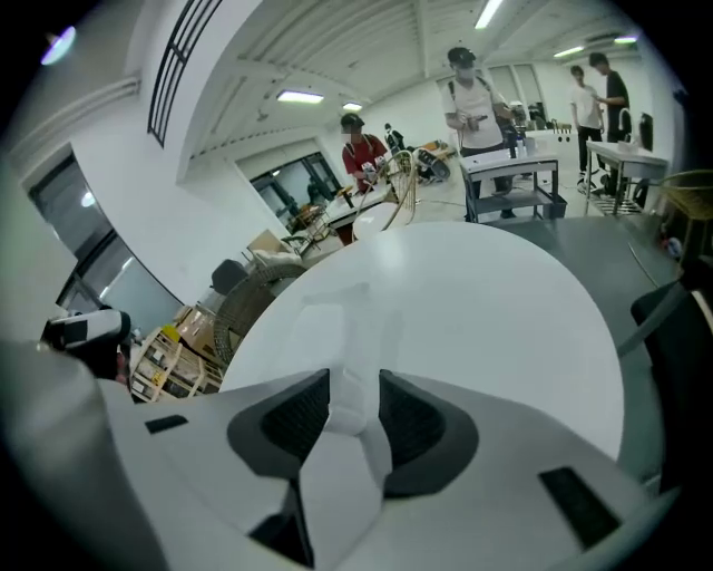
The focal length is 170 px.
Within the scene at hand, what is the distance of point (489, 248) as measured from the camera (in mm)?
165

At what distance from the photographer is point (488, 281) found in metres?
0.140

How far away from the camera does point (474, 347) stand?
110 mm

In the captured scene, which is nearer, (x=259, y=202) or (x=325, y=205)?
(x=259, y=202)

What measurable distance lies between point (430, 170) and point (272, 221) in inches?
136.56

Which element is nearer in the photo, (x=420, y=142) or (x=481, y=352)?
(x=481, y=352)

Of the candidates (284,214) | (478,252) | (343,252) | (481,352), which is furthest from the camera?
(284,214)

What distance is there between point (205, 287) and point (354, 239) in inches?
102.10

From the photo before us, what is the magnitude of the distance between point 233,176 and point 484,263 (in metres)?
3.945

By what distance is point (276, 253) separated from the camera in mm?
2650

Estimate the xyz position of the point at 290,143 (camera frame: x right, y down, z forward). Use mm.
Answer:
(-1830, -4039, 3618)

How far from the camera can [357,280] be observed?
0.849ft

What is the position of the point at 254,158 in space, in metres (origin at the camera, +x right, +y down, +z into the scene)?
(-2.312, -2.961, 2.910)

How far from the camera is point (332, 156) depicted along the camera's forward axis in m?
4.634

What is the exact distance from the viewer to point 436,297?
0.543 ft

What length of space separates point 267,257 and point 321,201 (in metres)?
3.278

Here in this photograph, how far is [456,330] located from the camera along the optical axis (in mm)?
129
